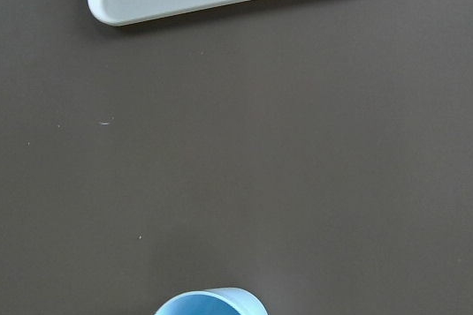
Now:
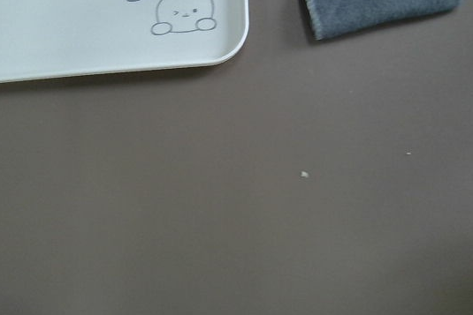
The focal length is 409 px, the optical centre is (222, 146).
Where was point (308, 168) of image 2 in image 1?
out of view
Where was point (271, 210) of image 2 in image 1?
[468, 122]
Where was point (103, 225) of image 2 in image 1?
[275, 150]
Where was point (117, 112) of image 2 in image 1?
[280, 36]
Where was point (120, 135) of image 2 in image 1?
[286, 58]
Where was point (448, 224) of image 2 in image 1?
out of view
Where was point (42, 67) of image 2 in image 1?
[199, 0]
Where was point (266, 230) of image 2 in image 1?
[464, 144]
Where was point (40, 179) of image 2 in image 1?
[203, 109]
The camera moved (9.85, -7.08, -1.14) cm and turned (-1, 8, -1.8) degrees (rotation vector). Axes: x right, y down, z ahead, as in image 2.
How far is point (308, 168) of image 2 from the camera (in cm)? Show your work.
Same point in image 1: out of view, so can't triangulate
Estimated depth ~ 33.8 cm
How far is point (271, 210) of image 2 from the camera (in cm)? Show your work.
Same point in image 1: (468, 122)
Lens distortion: small
Without the rotation = (468, 122) rotated by (1, -8, 1.8) degrees = (397, 123)
Disparity in x = 397 - 271 = 126 px
Pixels from centre = 397 - 222 = 175 px
Depth = (focal length * move right - pixels from centre * move ahead) / disparity = (409 * 9.85 - 175 * (-1.14)) / 126 = (4028.65 - (-199.5)) / 126 = 4228.15 / 126 = 33.6 cm
